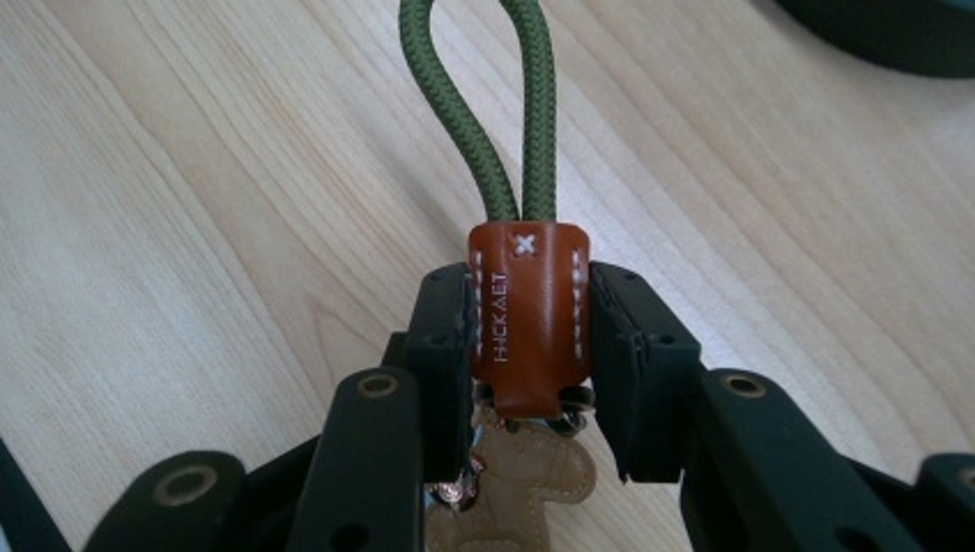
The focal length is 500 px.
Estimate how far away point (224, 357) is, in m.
0.155
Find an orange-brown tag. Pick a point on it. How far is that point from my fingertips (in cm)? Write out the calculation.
Where the fingertips would meet: pixel (526, 304), depth ≈ 11.2 cm
Orange-brown tag: pixel (530, 256), depth ≈ 9.3 cm
Ahead = object depth − fingertip depth = 9.3 − 11.2 = -1.9 cm
Right of the fingertips ≈ -0.1 cm
Down from the fingertips ≈ -1.0 cm
Straight-line distance = √(ahead² + right² + down²) = √((-1.9)² + (-0.1)² + (-1.0)²) = 2.1 cm
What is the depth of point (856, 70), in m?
0.165
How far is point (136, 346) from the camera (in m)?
0.156
